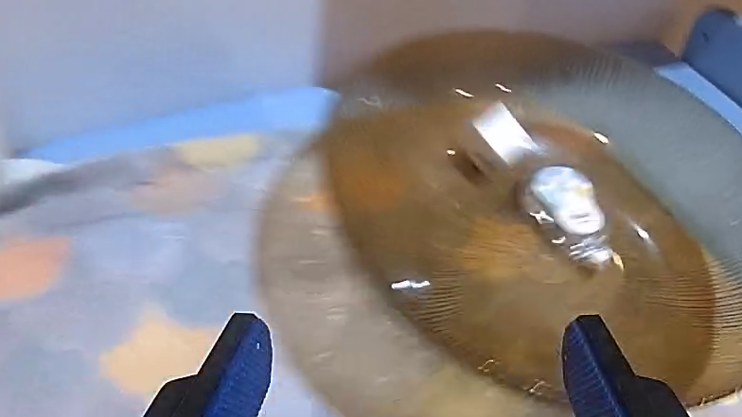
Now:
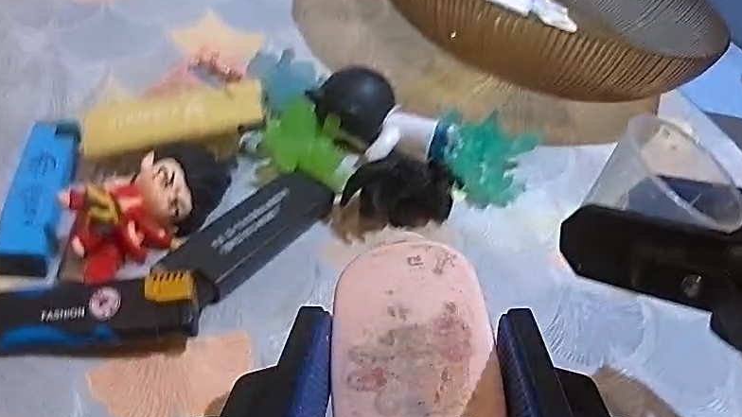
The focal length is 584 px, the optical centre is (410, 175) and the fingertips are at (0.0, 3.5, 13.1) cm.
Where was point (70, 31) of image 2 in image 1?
out of view
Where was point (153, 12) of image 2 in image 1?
[76, 328]
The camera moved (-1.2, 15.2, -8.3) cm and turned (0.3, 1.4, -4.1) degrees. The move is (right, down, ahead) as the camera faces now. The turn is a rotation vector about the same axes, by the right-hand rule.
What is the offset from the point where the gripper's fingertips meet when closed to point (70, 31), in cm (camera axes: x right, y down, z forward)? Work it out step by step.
Match in image 1: out of view, so can't triangulate
Depth by eye ≈ 27.3 cm
Right of the camera ≈ -18.6 cm
Down from the camera ≈ -7.9 cm
Offset = (right, down, depth) - fingertips = (-18.6, -7.9, 27.3) - (0.0, 3.5, 13.1) = (-18.6, -11.4, 14.2) cm
If I closed now, would that point be between the fingertips? no
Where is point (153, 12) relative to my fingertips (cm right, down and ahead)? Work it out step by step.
Match in image 1: (76, 328)
Lens distortion: too large to triangulate
Depth by eye ≈ 30.8 cm
Right of the camera ≈ -15.0 cm
Down from the camera ≈ -9.5 cm
Offset = (right, down, depth) - fingertips = (-15.0, -9.5, 30.8) - (0.0, 3.5, 13.1) = (-15.0, -13.0, 17.7) cm
If I closed now, would that point be between the fingertips? no
